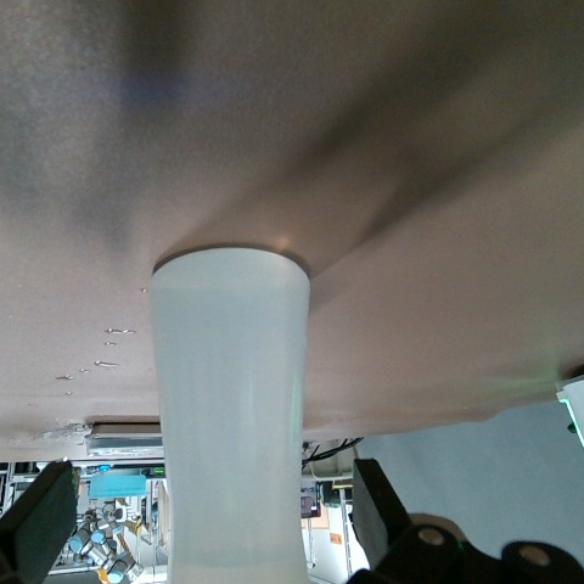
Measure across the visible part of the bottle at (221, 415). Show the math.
True size ≈ 5.6 cm
Endpoints: (161, 415), (302, 415)
Size in the image = 302 - 161 = 141 px
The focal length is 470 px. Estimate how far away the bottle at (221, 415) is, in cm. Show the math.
Depth = focal length · true size / size in the image = 470 · 5.6 / 141 = 18.7 cm
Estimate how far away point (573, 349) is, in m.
0.375
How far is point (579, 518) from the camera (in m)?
1.241
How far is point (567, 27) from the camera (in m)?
0.095
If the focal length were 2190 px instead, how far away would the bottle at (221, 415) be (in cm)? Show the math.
Depth = focal length · true size / size in the image = 2190 · 5.6 / 141 = 87.0 cm
